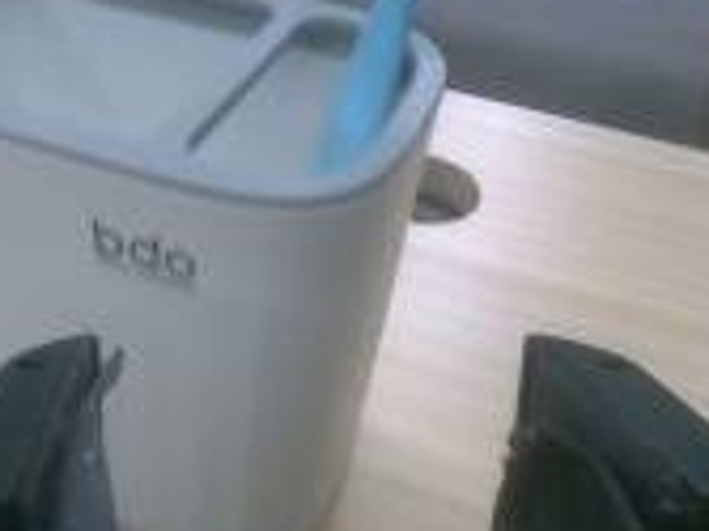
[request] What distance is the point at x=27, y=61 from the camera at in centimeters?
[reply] 23.3 centimetres
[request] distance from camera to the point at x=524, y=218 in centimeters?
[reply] 35.4 centimetres
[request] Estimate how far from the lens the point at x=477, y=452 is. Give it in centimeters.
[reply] 25.9 centimetres
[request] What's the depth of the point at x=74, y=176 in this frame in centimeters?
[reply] 15.3 centimetres
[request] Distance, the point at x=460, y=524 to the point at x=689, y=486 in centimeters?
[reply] 17.1 centimetres
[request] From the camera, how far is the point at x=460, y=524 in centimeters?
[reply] 23.7 centimetres
